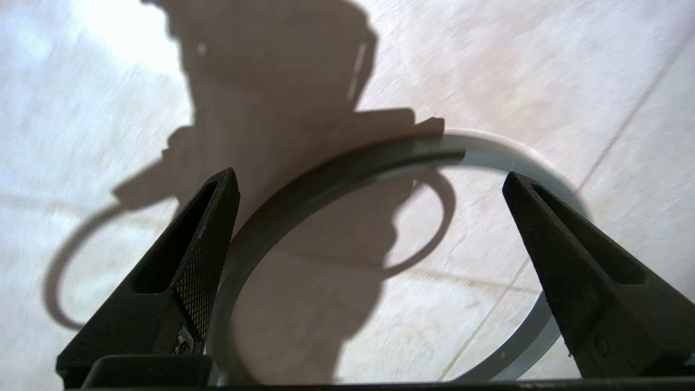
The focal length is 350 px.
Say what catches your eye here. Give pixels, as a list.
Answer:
- ring (347,162)

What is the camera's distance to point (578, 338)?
0.086 meters

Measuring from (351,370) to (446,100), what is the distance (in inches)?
7.63

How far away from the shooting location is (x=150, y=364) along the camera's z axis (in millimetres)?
58

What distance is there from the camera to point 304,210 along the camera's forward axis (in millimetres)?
172

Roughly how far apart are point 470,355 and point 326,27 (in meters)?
0.261

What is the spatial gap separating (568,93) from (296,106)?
0.478 feet

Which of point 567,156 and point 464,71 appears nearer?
point 464,71

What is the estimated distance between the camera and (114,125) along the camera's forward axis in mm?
138

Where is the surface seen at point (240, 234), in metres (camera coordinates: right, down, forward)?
(-0.054, 0.019, 0.176)

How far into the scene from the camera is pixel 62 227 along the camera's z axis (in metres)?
0.151

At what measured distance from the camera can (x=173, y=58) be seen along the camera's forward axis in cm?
13.3

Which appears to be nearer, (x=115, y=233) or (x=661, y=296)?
(x=661, y=296)

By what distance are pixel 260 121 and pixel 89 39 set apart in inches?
2.57

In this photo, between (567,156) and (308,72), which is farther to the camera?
(567,156)

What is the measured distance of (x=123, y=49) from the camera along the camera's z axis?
127 millimetres

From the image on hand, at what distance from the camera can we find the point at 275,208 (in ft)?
0.562

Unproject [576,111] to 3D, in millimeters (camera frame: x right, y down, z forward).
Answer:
(127, -48, 194)
